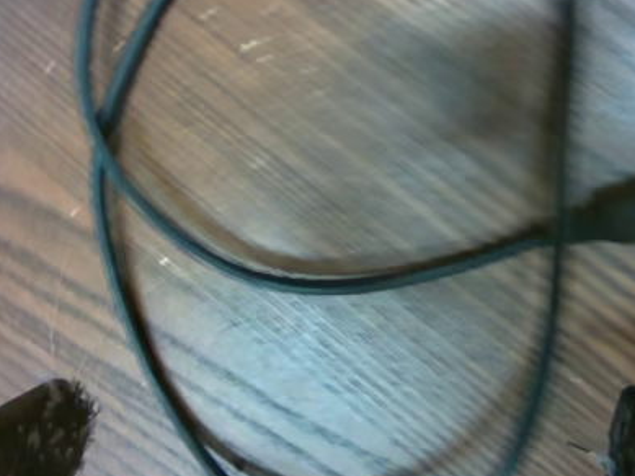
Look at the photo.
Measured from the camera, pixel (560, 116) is 10.9cm away.
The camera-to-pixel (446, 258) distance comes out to 12.5cm.
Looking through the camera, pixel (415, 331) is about 13.2cm away.
